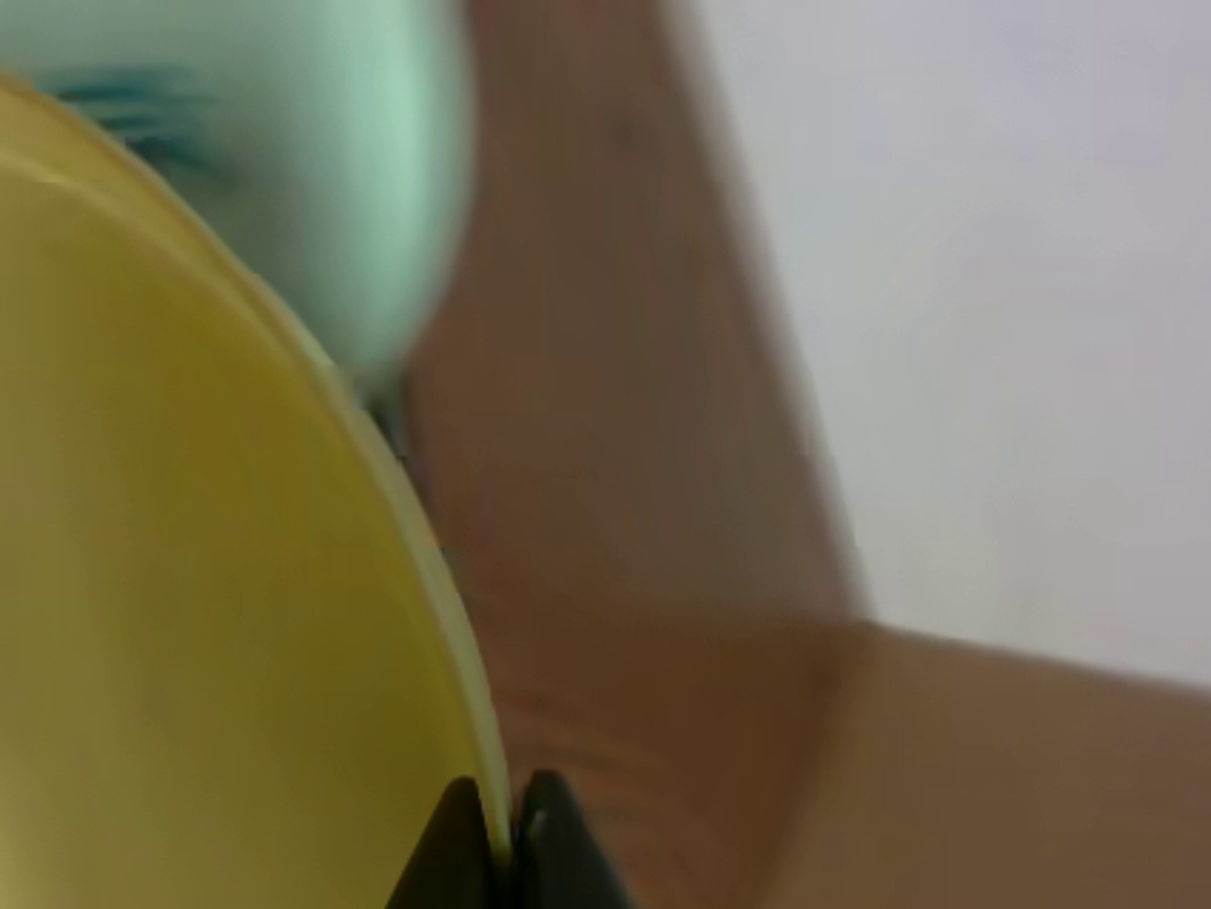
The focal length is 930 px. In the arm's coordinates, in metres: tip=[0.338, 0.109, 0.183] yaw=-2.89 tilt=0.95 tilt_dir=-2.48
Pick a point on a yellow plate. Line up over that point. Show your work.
Yellow plate: at (38, 722)
Where the gripper would land: (225, 754)
Error right in the picture ≈ -0.009 m
Error up in the picture ≈ -0.001 m
Picture right, in the arm's axes = (cos(yaw), sin(yaw)) = (cos(-2.89), sin(-2.89)) = (-0.969, -0.249)
Picture up, in the arm's axes = (-sin(yaw), cos(yaw)) = (0.249, -0.969)
Move = error right × picture right + error up × picture up = -0.009 × (-0.969, -0.249) + (-0.001) × (0.249, -0.969) = (0.008, 0.003) m
New position = tip + move = (0.338, 0.109) + (0.008, 0.003) = (0.346, 0.112) m
Length of the move = √(0.008² + 0.003²) = 0.009 m
Lined up already (within 0.02 m)? 0.009 < 0.02, so yes
